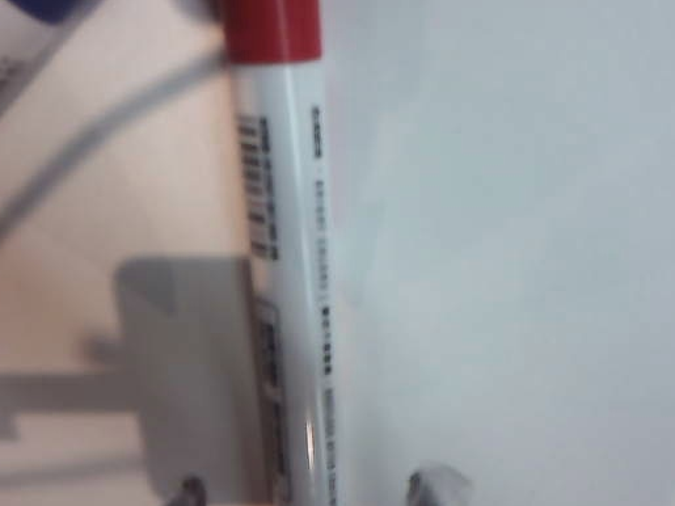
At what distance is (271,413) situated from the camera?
124 mm

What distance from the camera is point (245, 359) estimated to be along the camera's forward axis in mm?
128

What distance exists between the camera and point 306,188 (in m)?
0.105

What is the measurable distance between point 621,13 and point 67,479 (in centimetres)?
15.1

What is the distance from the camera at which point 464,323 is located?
124 mm

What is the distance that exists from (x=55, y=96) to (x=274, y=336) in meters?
0.058

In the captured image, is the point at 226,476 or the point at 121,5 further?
the point at 226,476

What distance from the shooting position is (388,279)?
0.120 m

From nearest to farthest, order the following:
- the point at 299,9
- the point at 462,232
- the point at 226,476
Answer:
the point at 299,9
the point at 462,232
the point at 226,476

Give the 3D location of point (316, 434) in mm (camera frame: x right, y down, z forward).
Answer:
(-4, 38, 124)

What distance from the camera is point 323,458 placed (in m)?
0.127

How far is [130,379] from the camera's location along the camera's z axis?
131 mm

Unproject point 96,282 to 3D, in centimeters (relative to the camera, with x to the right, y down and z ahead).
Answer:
(-4.8, 0.6, 12.2)

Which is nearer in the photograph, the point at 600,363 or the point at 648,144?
the point at 648,144

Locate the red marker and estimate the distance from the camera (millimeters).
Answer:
(292, 264), 109 millimeters

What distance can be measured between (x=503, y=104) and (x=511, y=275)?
35 millimetres

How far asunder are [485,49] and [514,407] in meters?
0.077

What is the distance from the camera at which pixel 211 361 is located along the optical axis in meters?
0.129
